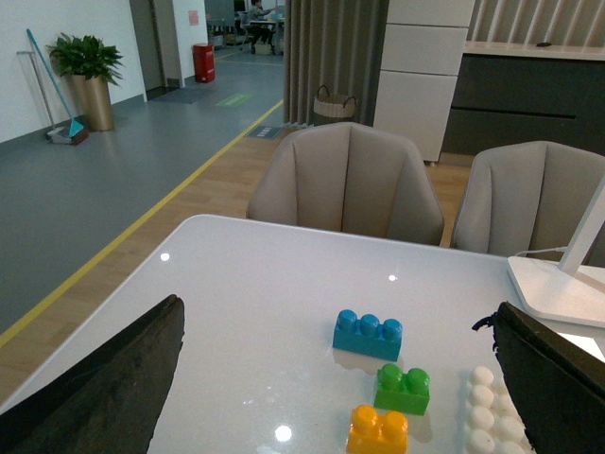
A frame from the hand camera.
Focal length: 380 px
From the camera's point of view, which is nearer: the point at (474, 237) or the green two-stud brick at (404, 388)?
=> the green two-stud brick at (404, 388)
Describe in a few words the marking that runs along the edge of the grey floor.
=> a straight yellow line
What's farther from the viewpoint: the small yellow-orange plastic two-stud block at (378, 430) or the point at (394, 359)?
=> the point at (394, 359)
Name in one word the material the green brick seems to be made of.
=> plastic
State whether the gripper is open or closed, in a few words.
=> wide open
